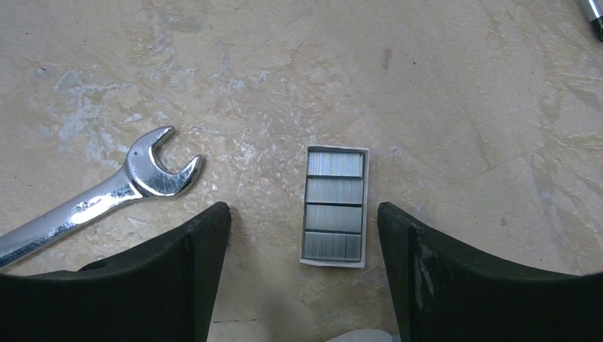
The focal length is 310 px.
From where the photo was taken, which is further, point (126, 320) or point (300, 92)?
point (300, 92)

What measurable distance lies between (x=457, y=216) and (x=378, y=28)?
110 millimetres

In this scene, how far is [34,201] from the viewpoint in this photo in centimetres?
15.3

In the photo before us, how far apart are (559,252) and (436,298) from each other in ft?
0.383

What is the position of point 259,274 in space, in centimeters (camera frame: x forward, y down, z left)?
(15.0, 4.8, 2.3)

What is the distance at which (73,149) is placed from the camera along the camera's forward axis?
158mm

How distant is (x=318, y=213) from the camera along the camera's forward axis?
0.151m

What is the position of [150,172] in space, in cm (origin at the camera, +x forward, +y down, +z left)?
(15.2, -0.2, 7.7)

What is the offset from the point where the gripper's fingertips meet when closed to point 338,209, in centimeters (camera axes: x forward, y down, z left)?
(0.1, 0.1, -1.7)

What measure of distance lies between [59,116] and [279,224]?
0.129 meters

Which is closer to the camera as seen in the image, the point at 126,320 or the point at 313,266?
the point at 126,320

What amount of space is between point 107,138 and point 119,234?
5.0 centimetres

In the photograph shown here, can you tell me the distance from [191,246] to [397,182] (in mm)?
104

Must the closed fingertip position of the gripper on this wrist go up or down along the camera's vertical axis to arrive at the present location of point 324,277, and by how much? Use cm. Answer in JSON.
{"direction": "down", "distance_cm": 3.4}

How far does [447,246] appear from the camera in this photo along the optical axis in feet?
0.296

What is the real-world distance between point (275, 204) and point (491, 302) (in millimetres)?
110

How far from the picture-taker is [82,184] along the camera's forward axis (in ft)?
0.508

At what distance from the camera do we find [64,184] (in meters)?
0.155

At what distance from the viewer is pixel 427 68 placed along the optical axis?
167mm

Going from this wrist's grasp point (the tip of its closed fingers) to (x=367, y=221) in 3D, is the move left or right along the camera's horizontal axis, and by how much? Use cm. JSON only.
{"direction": "right", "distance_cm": 3.2}

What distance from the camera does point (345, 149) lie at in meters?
0.146

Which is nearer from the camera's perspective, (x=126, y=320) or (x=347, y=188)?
(x=126, y=320)

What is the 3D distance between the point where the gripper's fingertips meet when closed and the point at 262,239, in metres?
0.026

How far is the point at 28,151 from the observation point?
0.157 m

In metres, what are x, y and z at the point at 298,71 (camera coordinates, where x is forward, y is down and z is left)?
(0.166, -0.056, 0.005)
